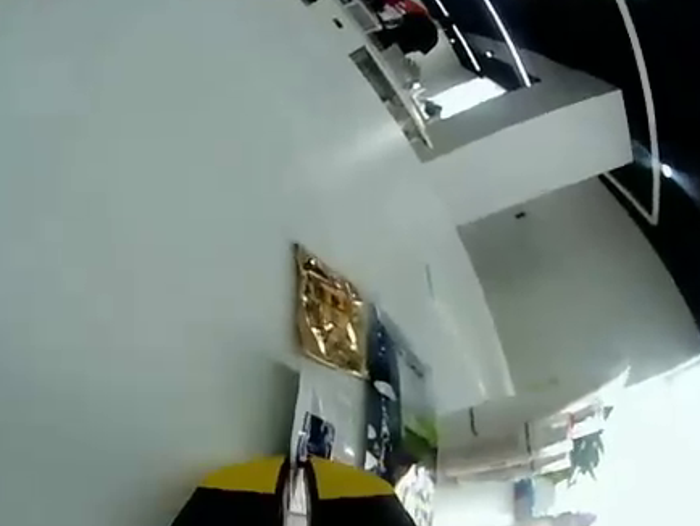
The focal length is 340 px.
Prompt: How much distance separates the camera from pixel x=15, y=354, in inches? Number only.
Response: 2.1

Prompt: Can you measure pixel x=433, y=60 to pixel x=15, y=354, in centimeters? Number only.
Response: 651.1

